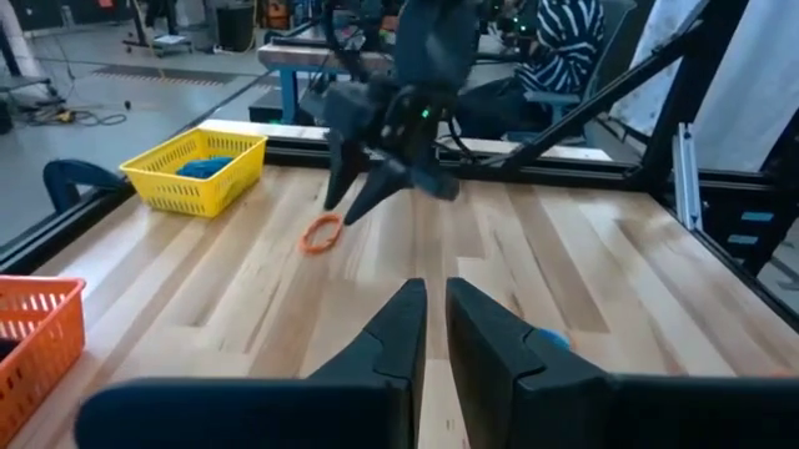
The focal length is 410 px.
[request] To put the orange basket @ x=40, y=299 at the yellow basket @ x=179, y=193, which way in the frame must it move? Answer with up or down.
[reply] up
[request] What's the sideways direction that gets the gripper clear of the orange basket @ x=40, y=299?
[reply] right
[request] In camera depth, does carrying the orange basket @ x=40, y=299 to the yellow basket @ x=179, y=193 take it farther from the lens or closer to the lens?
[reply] farther
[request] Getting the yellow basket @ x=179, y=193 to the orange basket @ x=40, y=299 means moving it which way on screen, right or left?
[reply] left
